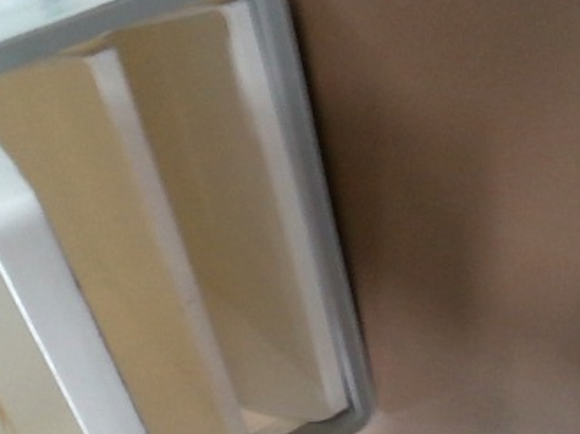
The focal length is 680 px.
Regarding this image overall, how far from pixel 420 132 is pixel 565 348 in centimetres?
9.8

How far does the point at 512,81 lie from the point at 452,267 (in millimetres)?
92

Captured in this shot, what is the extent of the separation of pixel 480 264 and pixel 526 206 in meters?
0.041

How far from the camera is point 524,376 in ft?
0.914

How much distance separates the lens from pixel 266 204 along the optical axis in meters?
0.379

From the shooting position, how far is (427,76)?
0.263 m

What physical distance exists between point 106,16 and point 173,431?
0.234m

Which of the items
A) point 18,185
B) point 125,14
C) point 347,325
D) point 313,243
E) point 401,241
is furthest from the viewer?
point 347,325

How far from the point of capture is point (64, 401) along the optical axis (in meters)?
0.314

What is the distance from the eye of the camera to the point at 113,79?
0.294 meters

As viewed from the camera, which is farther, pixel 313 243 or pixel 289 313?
pixel 289 313

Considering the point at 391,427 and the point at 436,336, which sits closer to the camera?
the point at 436,336

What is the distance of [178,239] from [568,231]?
0.178 m

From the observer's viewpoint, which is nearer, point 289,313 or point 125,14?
point 125,14

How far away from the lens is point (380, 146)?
0.308 m

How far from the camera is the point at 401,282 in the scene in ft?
1.096

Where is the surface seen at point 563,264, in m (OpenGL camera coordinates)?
(0.092, -0.017, -0.238)

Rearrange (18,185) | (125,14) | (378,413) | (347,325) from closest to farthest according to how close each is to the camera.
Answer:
(18,185)
(125,14)
(347,325)
(378,413)

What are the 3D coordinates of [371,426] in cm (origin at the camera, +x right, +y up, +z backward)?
(5.2, -13.4, -43.3)

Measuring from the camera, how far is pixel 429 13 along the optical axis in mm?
250

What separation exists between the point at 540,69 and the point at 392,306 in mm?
164

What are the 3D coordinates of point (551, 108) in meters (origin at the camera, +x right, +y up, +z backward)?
(0.080, 0.033, -0.218)

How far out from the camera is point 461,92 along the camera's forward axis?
0.823 feet
